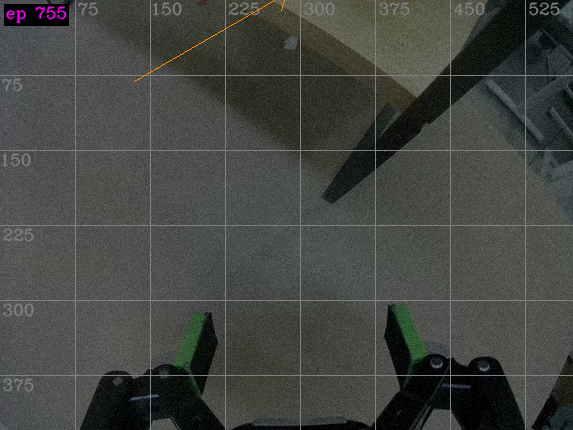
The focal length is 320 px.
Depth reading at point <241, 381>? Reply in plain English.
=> About 24 centimetres from the camera.
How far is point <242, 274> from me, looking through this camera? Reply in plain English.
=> Somewhere near 25 centimetres.
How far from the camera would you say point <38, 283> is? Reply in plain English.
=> The camera is 23 centimetres from point <38, 283>.
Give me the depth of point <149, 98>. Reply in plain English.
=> Depth: 26 centimetres.
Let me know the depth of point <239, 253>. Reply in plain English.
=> Around 25 centimetres.
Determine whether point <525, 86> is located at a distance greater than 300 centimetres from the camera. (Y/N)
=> N.
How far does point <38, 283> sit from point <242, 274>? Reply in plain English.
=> Straight line: 19 centimetres.
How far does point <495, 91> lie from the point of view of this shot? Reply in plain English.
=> 131 centimetres from the camera.
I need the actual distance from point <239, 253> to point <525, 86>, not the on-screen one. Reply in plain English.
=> About 203 centimetres, straight-line.
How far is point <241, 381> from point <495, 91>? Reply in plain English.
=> Roughly 173 centimetres in a straight line.
